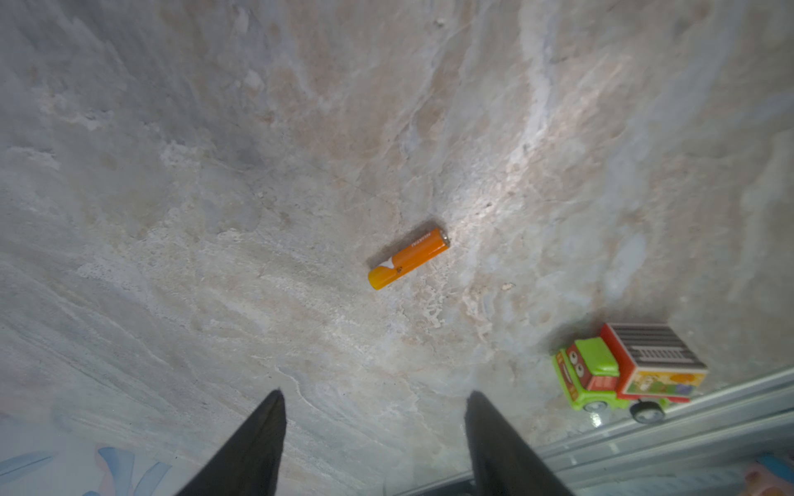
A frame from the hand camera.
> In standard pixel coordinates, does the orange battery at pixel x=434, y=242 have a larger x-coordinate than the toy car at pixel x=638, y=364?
no
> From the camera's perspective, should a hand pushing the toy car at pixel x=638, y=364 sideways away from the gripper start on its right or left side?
left
